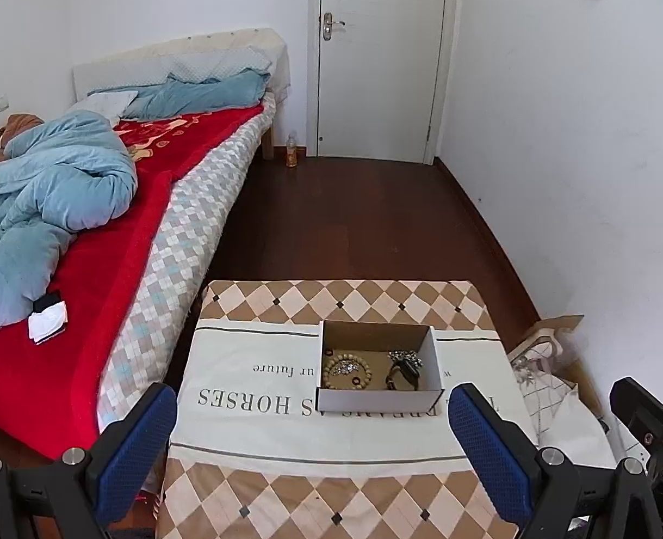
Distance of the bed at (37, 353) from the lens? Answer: About 40.5 cm.
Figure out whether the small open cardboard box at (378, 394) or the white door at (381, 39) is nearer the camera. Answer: The small open cardboard box, by the look of it.
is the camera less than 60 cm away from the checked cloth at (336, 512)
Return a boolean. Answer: true
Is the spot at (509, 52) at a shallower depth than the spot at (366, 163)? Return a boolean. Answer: true
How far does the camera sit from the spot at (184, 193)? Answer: 86.9 cm, roughly.
